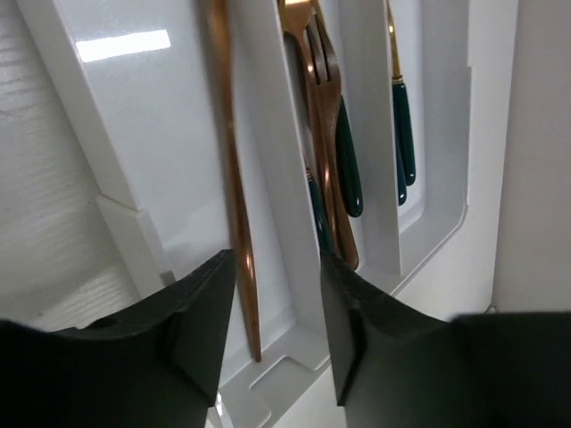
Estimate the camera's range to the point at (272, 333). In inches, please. 8.7 inches
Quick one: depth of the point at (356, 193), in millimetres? 233 millimetres
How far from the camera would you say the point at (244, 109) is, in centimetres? 17.1 centimetres
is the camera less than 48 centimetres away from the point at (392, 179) yes
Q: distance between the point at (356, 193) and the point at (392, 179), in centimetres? 2.5 centimetres
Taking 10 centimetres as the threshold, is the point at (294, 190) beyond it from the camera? yes
